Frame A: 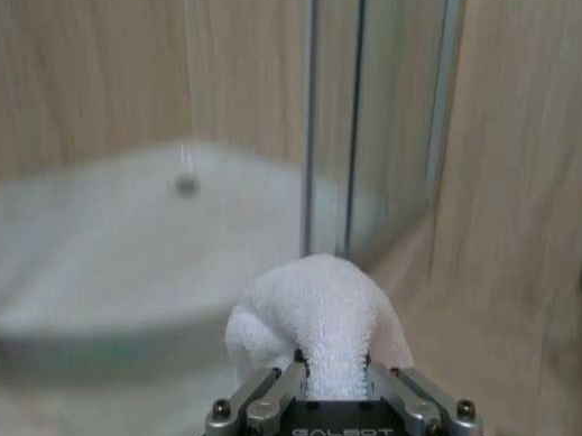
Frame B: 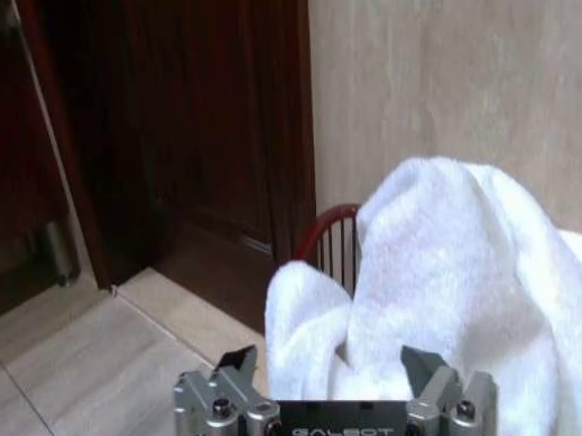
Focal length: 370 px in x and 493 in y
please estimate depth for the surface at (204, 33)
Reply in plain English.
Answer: Looking through the camera, the surface at (204, 33) is about 71.2 cm away.
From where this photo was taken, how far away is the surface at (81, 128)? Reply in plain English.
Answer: In this image, the depth of the surface at (81, 128) is roughly 97.3 cm.
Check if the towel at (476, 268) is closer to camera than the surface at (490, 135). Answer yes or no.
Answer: Yes
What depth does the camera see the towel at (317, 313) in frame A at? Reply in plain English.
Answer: The depth of the towel at (317, 313) in frame A is 18.5 cm.
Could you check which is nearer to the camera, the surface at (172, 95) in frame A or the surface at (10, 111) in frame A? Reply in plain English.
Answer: Out of the surface at (172, 95) in frame A and the surface at (10, 111) in frame A, closest to the camera is the surface at (10, 111) in frame A.
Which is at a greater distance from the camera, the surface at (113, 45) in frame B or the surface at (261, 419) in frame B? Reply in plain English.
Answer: Seen from the camera, of the surface at (113, 45) in frame B and the surface at (261, 419) in frame B the further one is the surface at (113, 45) in frame B.
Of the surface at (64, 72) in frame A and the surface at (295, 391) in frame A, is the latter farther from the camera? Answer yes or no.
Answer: No
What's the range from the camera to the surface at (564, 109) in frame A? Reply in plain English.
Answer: The surface at (564, 109) in frame A lies at roughly 70.9 cm from the camera.
